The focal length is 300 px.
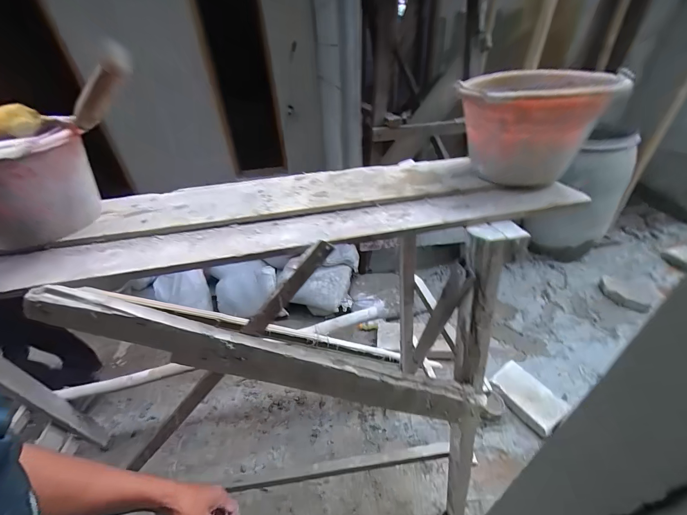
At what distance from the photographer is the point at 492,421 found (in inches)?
55.30

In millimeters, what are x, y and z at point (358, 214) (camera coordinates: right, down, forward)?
(26, -77, 541)

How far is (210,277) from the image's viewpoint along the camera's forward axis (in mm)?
1981

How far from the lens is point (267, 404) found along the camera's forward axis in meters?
1.562

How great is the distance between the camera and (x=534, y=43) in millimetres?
1476

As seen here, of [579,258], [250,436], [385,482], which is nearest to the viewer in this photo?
[385,482]

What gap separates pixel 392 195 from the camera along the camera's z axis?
564 millimetres

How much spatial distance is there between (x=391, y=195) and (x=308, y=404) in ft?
4.447

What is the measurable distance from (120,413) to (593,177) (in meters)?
2.855

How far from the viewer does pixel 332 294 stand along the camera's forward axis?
1918mm

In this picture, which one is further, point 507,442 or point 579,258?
point 579,258

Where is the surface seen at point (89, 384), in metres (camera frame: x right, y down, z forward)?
(-1.072, 0.537, 1.264)

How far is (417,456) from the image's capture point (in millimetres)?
930

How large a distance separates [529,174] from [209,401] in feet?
5.647

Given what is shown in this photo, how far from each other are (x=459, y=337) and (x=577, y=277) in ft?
6.462

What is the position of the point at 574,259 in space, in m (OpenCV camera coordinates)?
(1.645, 0.016, 2.133)

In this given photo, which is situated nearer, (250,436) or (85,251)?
(85,251)

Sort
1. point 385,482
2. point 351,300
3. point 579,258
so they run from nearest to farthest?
point 385,482 → point 351,300 → point 579,258

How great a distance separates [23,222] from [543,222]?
7.304 feet

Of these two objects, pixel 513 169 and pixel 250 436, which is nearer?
pixel 513 169

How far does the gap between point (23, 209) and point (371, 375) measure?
640 millimetres

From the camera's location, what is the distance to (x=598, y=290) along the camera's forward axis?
6.470ft

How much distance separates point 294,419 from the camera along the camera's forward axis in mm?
1503
